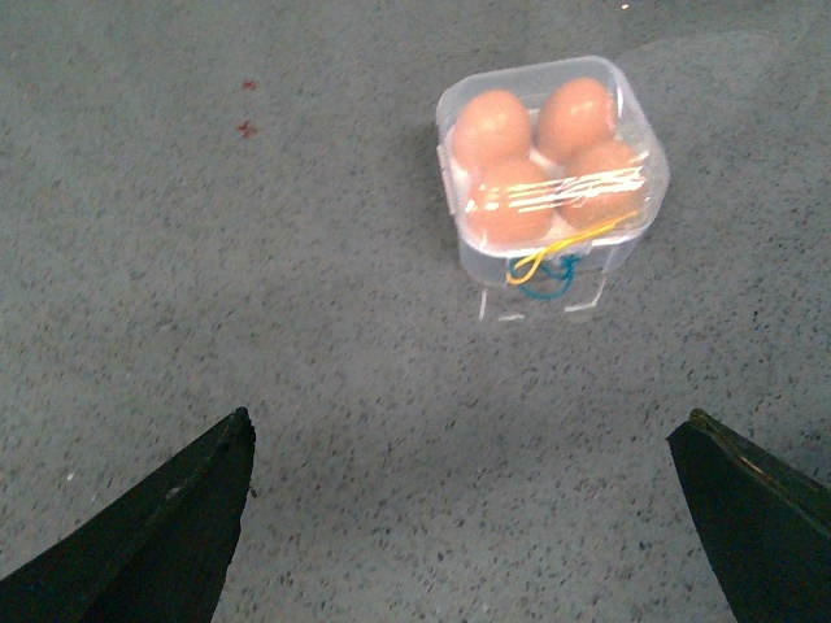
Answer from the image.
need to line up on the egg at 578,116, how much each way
73 mm right, then 29 mm up.
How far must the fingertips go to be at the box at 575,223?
170 mm.
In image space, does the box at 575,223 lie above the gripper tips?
Yes.
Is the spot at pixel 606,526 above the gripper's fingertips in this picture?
No.
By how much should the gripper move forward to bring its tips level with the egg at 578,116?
195 mm.
